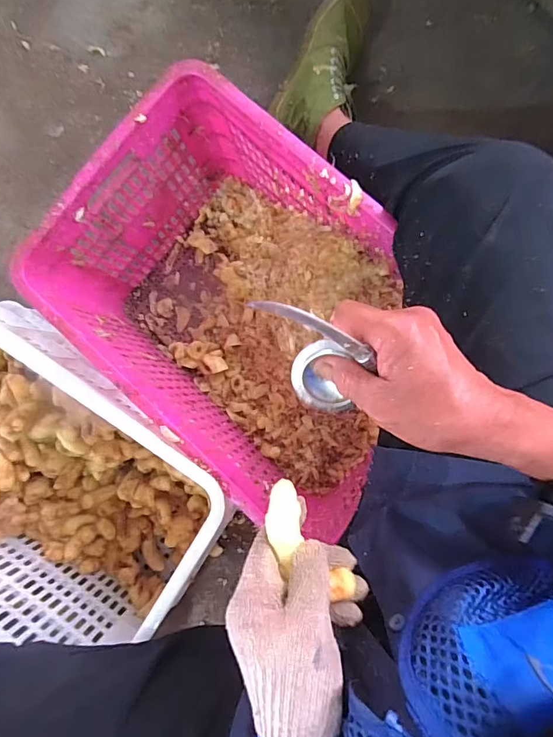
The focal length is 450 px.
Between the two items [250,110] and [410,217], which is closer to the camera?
[410,217]

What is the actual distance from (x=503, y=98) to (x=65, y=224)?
2.264 feet

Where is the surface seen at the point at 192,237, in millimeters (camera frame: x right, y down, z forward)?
(-146, -226, 783)

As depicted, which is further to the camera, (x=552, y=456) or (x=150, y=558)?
(x=150, y=558)

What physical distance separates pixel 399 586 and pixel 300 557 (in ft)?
0.274

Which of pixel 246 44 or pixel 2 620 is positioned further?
pixel 246 44

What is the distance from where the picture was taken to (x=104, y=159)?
54.2 centimetres

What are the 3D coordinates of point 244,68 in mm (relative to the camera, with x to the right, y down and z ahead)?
(-56, -517, 786)

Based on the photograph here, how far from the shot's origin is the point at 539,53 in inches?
28.41

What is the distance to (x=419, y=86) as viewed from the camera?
0.747 meters

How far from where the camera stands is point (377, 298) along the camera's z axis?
2.057ft

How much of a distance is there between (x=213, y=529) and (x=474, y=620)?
28.6 cm

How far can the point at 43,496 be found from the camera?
701 mm

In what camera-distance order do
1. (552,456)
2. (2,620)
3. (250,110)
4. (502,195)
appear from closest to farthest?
(552,456) < (502,195) < (250,110) < (2,620)

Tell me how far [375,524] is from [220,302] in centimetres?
48.4

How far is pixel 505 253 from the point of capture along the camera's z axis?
37.5cm

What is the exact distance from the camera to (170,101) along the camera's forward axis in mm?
555

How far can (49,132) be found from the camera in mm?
826

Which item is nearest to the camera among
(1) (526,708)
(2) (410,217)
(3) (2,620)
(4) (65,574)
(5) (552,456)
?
(1) (526,708)

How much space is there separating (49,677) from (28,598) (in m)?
0.216

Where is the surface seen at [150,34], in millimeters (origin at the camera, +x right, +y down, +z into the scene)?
(-223, -593, 808)

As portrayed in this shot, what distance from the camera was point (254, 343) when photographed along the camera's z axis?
73.6cm

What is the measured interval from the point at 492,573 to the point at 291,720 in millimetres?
172
